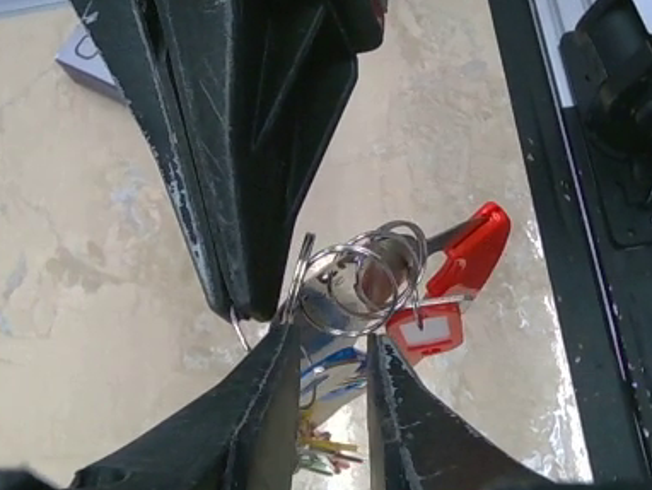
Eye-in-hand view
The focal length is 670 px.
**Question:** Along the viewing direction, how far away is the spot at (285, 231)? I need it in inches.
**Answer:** 6.6 in.

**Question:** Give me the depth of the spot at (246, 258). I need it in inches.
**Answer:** Roughly 5.9 in.

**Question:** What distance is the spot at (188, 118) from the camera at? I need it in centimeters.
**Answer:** That's 14.3 cm.

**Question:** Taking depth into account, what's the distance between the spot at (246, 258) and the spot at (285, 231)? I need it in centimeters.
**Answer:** Looks like 2.0 cm.

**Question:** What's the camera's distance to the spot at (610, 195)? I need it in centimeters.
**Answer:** Close to 50.8 cm.

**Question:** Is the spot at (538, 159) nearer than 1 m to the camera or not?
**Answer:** yes

